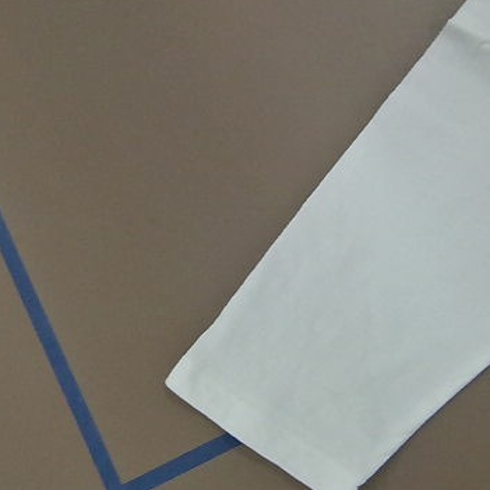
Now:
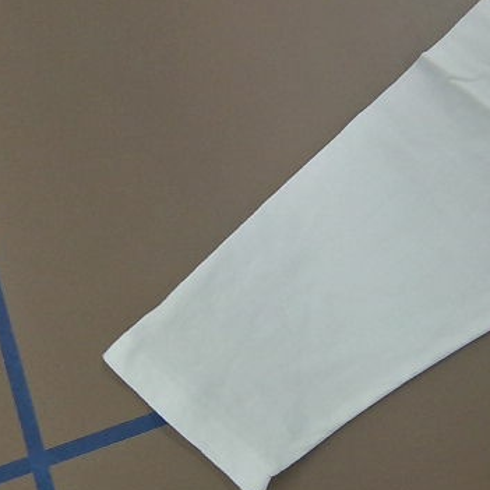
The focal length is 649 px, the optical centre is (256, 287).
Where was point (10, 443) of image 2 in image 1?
[86, 480]
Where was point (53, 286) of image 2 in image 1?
[105, 319]
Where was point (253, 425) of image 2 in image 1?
[329, 433]
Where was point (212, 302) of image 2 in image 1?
[269, 312]
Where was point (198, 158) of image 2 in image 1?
[232, 165]
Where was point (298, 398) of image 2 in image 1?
[371, 400]
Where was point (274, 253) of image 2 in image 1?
[325, 253]
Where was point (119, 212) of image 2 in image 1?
[160, 233]
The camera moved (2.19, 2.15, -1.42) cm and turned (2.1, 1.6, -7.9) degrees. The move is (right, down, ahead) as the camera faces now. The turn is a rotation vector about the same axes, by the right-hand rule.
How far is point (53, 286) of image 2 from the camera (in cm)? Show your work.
In image 1: (105, 319)
Lens distortion: small
With the camera's turn undone = (105, 319) rotated by (-2.1, -1.6, 7.9) degrees = (81, 321)
Disparity in y = 321 - 286 = 35 px
Pixels from centre = 321 - 287 = 34 px
Depth = (focal length * move down - pixels from centre * move ahead) / disparity = (649 * 2.15 - 34 * (-1.42)) / 35 = (1395.35 - (-48.28)) / 35 = 1443.63 / 35 = 41.2 cm
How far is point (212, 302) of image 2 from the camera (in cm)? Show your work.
In image 1: (269, 312)
Lens distortion: small
With the camera's turn undone = (269, 312) rotated by (-2.1, -1.6, 7.9) degrees = (246, 336)
Disparity in x = 246 - 212 = 34 px
Pixels from centre = 246 - 256 = -10 px
Depth = (focal length * move right - pixels from centre * move ahead) / disparity = (649 * 2.19 - (-10) * (-1.42)) / 34 = (1421.31 - 14.2) / 34 = 1407.11 / 34 = 41.4 cm
